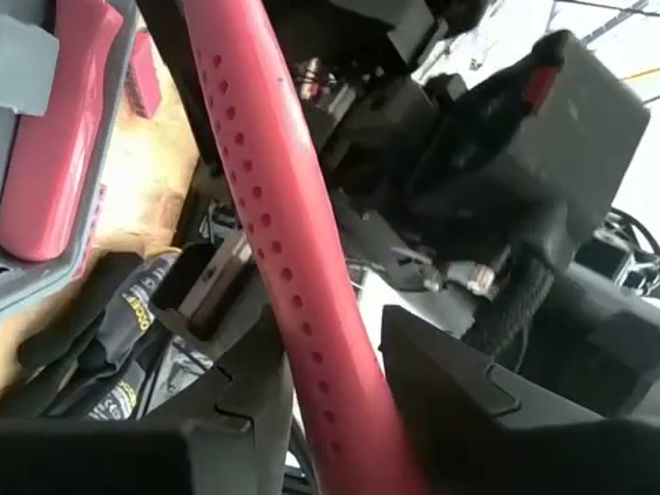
Operator: Now find how far the point at (156, 114) is from the point at (422, 305). Answer in centimetres. A rough figure will do. Just the number.
Robot: 21
Operator: Now find how far the point at (465, 267) is from the point at (354, 333). Answer in centimetres. A rough figure will do. Just the number.
Robot: 6
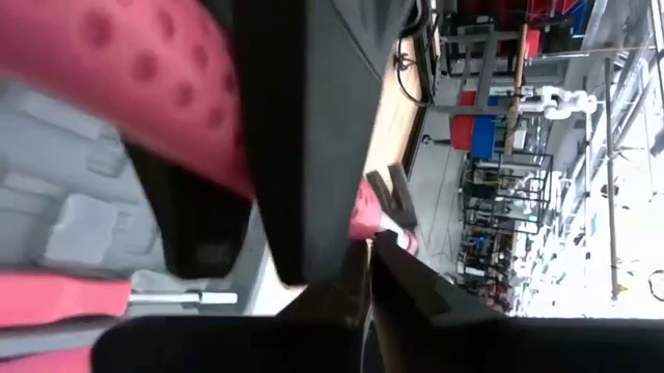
Operator: Now find how far the point at (564, 295) is from the point at (577, 197). Answer in centimetres. A rough figure will do. Just the number.
Robot: 116
Operator: Now find how far the point at (534, 259) is from the point at (63, 143). Answer in centimetres. A rough figure will do. Just the number.
Robot: 491
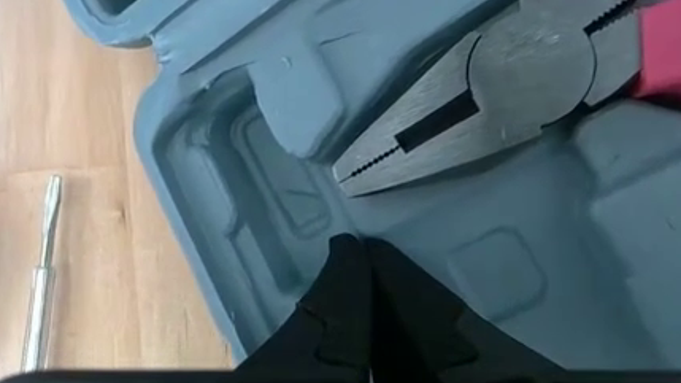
Operator: Now find how far the point at (532, 147) is from the point at (673, 15). Answer in centimetres. A rough figure will do. Just the number.
Robot: 3
Operator: Now find how far the point at (532, 363) is from the point at (543, 112). Answer in centimetres. A rough figure will do. Just the number.
Robot: 4
